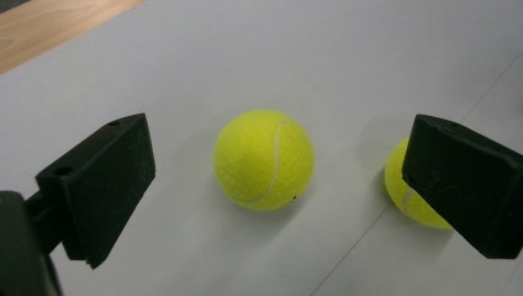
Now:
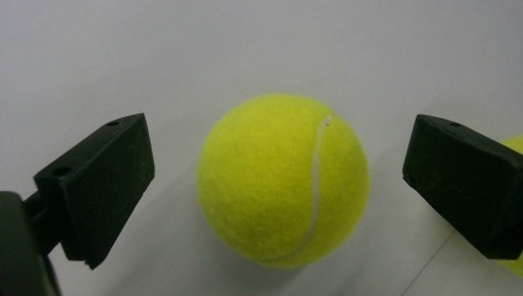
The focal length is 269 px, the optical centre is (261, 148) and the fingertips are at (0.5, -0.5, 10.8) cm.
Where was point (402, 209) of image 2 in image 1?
[352, 189]
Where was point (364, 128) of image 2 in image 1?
[324, 138]
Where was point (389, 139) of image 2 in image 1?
[341, 145]
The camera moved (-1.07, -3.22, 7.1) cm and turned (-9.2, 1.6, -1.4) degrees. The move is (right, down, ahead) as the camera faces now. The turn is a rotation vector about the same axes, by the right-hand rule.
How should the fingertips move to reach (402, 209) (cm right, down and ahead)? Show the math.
In image 1: (352, 189)
Lens distortion: small
Without the rotation = (352, 189) rotated by (9.2, -1.6, 1.4) degrees = (342, 147)
Disparity in y = 147 - 209 = -62 px
Pixels from centre = 147 - 148 = -1 px
Depth = (focal length * move down - pixels from centre * move ahead) / disparity = (269 * (-3.22) - (-1) * 7.1) / (-62) = (-866.18 - (-7.1)) / (-62) = -859.08 / (-62) = 13.9 cm
Right of the camera = (x - centre x) * depth / focal length = (402 - 261) * 13.9 / 269 = 7.3 cm
Down from the camera = (y - centre y) * depth / focal length = (209 - 148) * 13.9 / 269 = 3.2 cm
From the fingertips = (right, down, depth) - fingertips = (7.3, 3.2, 13.9) - (0.5, -0.5, 10.8) = (6.8, 3.7, 3.1) cm
Would closing now pinch that exact spot? no
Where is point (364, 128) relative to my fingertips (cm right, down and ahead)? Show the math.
In image 1: (324, 138)
Lens distortion: small
Without the rotation = (324, 138) rotated by (9.2, -1.6, 1.4) degrees = (318, 96)
Disparity in x = 318 - 364 = -46 px
Pixels from centre = 318 - 261 = 57 px
Depth = (focal length * move right - pixels from centre * move ahead) / disparity = (269 * (-1.07) - 57 * 7.1) / (-46) = (-287.83 - 404.7) / (-46) = -692.53 / (-46) = 15.1 cm
Right of the camera = (x - centre x) * depth / focal length = (364 - 261) * 15.1 / 269 = 5.8 cm
Down from the camera = (y - centre y) * depth / focal length = (128 - 148) * 15.1 / 269 = -1.1 cm
From the fingertips = (right, down, depth) - fingertips = (5.8, -1.1, 15.1) - (0.5, -0.5, 10.8) = (5.3, -0.6, 4.3) cm
Would closing now pinch that exact spot? no
